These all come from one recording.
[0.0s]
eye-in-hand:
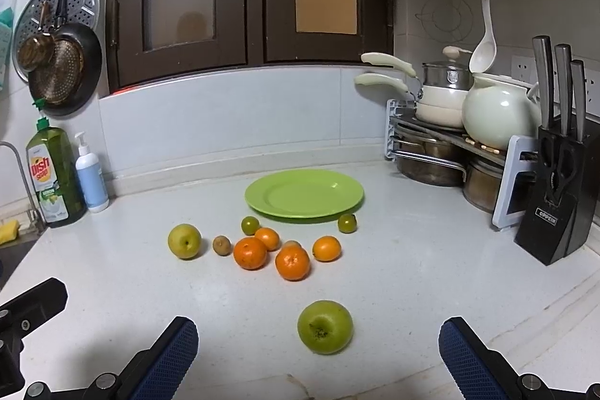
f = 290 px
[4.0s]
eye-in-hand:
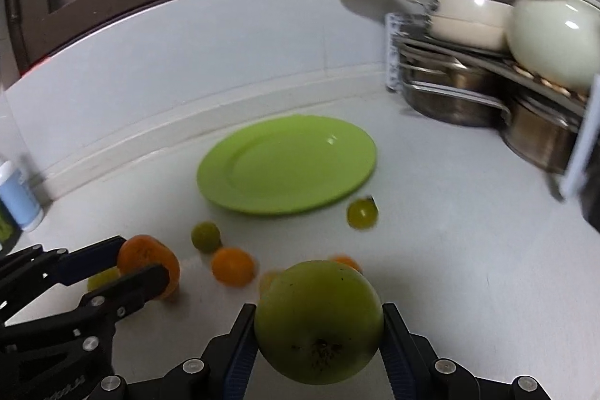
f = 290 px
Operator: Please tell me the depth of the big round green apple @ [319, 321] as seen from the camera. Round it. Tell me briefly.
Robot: The big round green apple @ [319, 321] sits about 9 centimeters away.
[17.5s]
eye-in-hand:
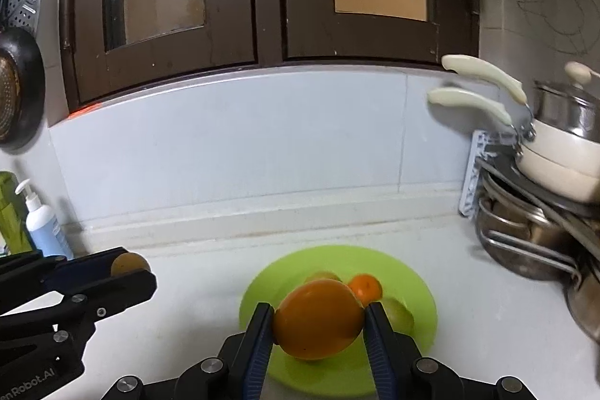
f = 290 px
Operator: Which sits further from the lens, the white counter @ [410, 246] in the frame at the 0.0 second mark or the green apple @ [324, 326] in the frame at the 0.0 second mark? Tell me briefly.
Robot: The white counter, by depth.
